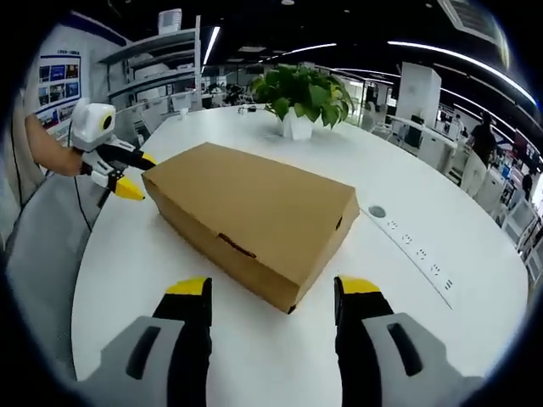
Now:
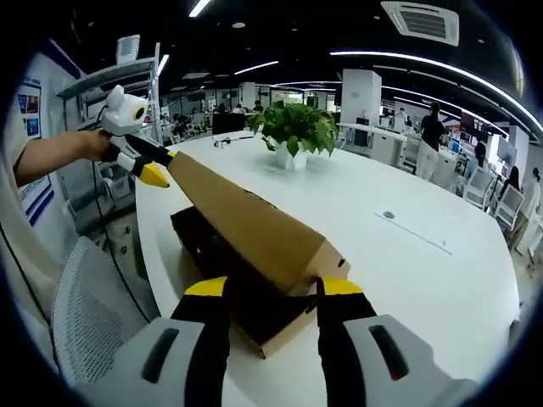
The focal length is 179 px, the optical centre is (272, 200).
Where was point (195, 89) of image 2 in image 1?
[253, 62]
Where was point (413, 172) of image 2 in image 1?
[457, 183]
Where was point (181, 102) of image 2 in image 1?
[237, 73]
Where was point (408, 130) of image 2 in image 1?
[462, 139]
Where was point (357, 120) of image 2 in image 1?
[412, 118]
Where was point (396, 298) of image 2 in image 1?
[276, 338]
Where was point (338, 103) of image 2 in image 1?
[395, 97]
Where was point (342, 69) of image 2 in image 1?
[401, 62]
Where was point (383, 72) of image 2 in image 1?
[442, 72]
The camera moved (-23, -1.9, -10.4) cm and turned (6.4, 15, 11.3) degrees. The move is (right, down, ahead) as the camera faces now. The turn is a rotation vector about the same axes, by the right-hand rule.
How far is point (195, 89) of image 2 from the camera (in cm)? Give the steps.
Match in image 1: (253, 62)
Lens distortion: too large to triangulate
Depth ≈ 521.9 cm
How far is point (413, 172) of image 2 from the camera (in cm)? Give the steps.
Match in image 1: (457, 183)
Lens distortion: too large to triangulate
Depth ≈ 217.5 cm
